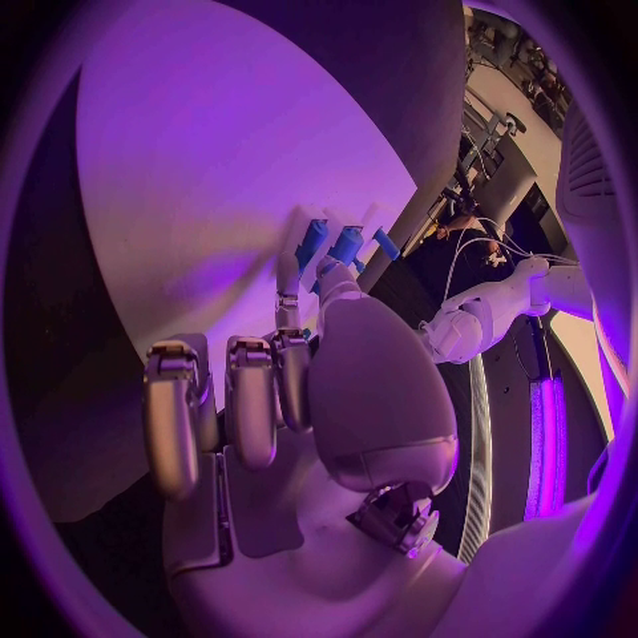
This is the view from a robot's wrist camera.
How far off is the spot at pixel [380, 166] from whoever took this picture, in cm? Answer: 13.5 centimetres
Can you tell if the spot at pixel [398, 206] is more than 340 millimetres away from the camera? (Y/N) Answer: N
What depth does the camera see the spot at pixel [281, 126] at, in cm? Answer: 6.1 centimetres
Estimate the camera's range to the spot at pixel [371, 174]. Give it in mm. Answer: 134 millimetres
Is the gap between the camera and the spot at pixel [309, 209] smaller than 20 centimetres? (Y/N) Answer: Y
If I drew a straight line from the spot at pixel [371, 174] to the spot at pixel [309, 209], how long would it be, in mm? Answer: 74 millimetres
